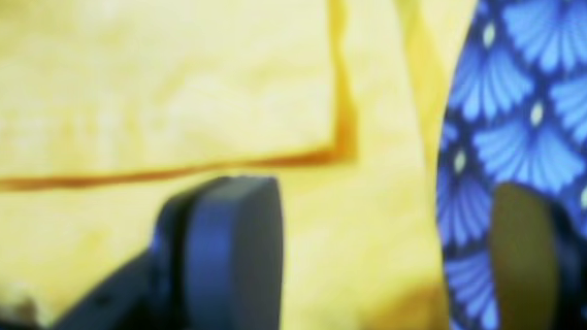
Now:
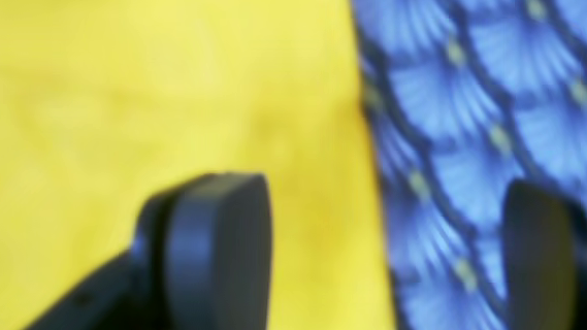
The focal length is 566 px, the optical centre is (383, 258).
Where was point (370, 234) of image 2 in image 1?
[398, 6]
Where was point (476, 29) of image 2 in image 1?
out of view
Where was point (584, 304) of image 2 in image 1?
on the gripper
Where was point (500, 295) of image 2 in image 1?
[526, 51]
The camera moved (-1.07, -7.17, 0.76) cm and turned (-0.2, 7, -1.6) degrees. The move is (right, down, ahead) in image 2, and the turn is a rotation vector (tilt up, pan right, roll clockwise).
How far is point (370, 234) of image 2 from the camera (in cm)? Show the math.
In image 1: (398, 6)
Lens distortion: small
With the camera's turn undone = (398, 6) rotated by (0.2, -7, 1.6) degrees = (336, 2)
Parallax in y = 2 - 234 = -232 px
Pixels from centre = 2 - 258 = -256 px
Depth = (focal length * move down - pixels from centre * move ahead) / parallax = (566 * (-7.17) - (-256) * 0.76) / (-232) = (-4058.22 - (-194.56)) / (-232) = -3863.66 / (-232) = 16.7 cm
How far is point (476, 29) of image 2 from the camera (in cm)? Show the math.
In image 1: out of view, so can't triangulate
Estimated depth ≈ 16.6 cm
